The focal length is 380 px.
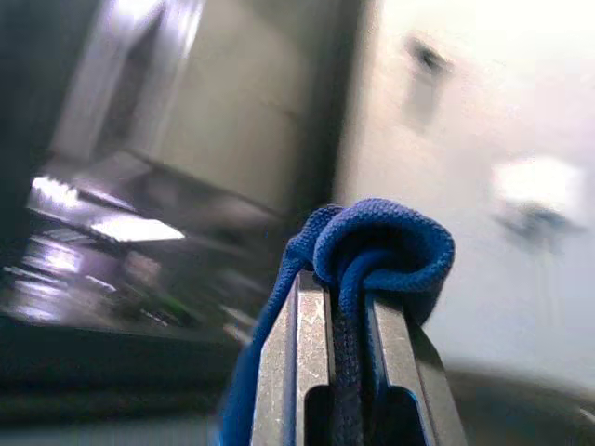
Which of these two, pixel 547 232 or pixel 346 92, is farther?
pixel 346 92

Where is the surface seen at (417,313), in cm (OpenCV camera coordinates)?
(2.7, 2.1, 8.4)

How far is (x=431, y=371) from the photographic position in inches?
2.69

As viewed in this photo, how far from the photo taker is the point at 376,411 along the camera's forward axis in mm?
68

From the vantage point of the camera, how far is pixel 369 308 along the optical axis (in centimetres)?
7.7

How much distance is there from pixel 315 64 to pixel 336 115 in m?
0.120

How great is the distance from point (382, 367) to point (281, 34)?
2.770 ft

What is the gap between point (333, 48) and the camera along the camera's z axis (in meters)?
0.833

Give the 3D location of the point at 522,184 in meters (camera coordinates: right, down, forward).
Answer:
(0.291, -0.044, 0.484)

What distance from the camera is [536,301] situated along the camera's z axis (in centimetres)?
43.9

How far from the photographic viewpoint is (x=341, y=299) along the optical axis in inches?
3.18

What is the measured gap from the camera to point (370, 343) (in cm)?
7.2

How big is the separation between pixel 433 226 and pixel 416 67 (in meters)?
0.696

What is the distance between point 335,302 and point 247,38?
2.660 feet

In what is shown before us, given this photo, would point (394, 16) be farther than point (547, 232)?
Yes

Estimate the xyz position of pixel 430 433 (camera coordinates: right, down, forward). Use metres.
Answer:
(0.021, 0.035, 0.061)

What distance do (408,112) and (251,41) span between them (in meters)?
0.363

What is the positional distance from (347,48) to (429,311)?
86.3cm

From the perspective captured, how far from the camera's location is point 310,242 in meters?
0.093

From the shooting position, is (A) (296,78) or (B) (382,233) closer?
(B) (382,233)

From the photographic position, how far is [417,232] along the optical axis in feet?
0.268

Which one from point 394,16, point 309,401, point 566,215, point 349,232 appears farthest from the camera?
point 394,16

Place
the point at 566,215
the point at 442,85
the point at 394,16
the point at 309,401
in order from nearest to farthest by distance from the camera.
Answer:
1. the point at 309,401
2. the point at 566,215
3. the point at 442,85
4. the point at 394,16
